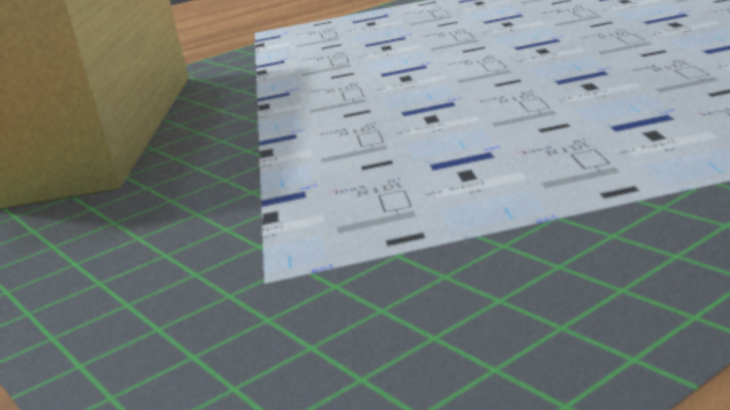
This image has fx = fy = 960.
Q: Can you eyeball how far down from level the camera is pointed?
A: 23 deg
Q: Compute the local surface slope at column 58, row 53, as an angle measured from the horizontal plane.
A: 90 deg
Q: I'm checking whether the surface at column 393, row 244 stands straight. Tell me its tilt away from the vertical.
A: 90 deg
